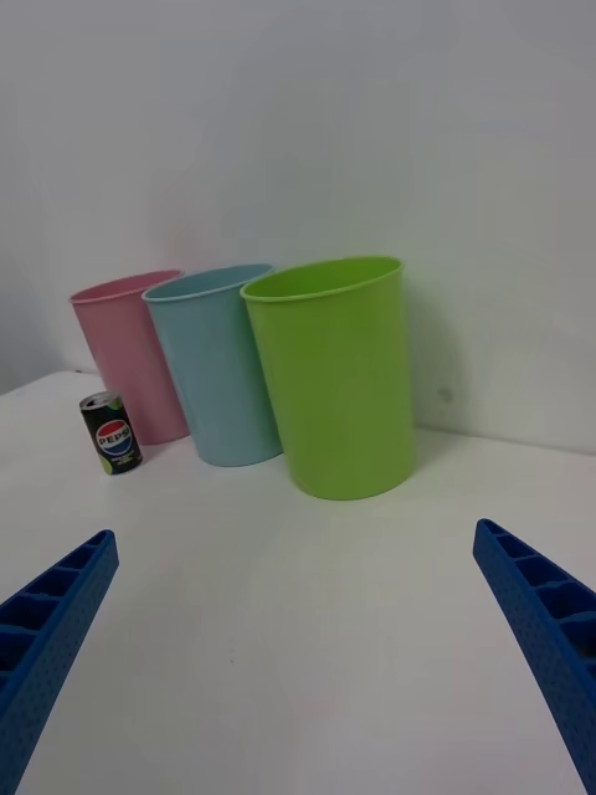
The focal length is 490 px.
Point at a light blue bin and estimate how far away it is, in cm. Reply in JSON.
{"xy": [205, 336], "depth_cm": 53.7}
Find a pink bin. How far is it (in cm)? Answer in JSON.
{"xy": [121, 336], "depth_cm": 65.2}
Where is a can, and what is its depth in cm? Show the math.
Location: (108, 424)
Opposite edges: (96, 394), (127, 471)
Size in the image = √((127 − 96)² + (471 − 394)²) = 83 px
Actual size ≈ 11.2 cm
Depth = focal length × actual size / size in the image = 490 × 11.2 / 83 = 66.1 cm
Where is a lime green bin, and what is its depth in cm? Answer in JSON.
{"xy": [334, 357], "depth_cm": 44.4}
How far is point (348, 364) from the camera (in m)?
0.447
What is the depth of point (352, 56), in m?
0.473
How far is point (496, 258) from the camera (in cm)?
48.0
